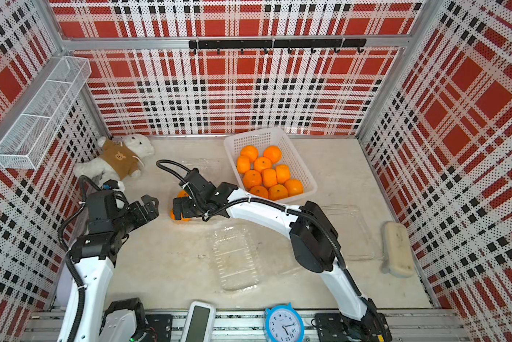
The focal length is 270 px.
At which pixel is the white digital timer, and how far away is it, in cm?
(199, 321), 72.3 cm
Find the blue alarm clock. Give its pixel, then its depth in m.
(284, 326), 0.726 m
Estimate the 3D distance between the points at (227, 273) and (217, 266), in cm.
3.8
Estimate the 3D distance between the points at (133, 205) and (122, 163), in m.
0.403
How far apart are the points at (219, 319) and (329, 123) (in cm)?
92.4
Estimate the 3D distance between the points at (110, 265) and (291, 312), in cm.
51.9
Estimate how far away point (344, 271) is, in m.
0.581
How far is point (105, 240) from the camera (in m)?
0.537
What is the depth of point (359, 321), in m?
0.629
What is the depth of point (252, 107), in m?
1.179
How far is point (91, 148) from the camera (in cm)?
115.2
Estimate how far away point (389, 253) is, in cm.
85.3
